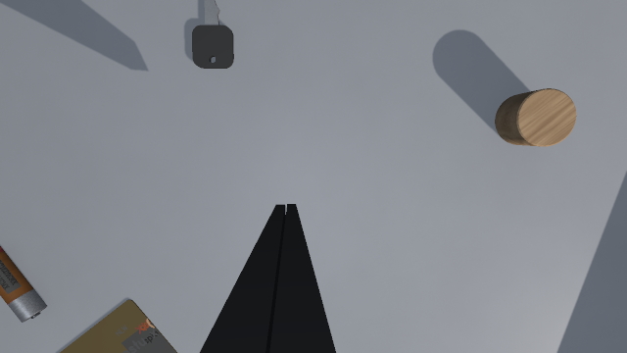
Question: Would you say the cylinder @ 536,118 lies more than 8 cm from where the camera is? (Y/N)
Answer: Y

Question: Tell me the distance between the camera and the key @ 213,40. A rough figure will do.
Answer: 19 cm

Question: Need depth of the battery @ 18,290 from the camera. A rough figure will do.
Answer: 20 cm

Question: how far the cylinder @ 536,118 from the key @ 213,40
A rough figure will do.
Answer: 17 cm

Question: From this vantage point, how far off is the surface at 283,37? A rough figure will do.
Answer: 19 cm

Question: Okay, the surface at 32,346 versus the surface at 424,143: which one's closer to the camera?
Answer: The surface at 424,143

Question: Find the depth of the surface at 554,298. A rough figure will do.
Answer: 20 cm

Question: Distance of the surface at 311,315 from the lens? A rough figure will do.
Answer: 9 cm

